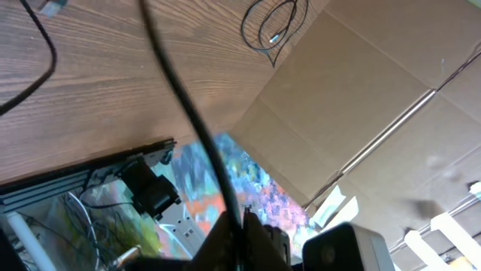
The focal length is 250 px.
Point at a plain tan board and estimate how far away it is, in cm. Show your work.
Position in the image: (338, 91)
Edges: (288, 57), (382, 130)
Apparent size = √((382 - 288)² + (130 - 57)²) = 119 px
True size ≈ 40.9 cm
Depth = focal length · true size / apparent size = 250 · 40.9 / 119 = 85.9 cm
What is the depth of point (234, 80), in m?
0.71
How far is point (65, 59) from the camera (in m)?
0.30
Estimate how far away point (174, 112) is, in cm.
59.2
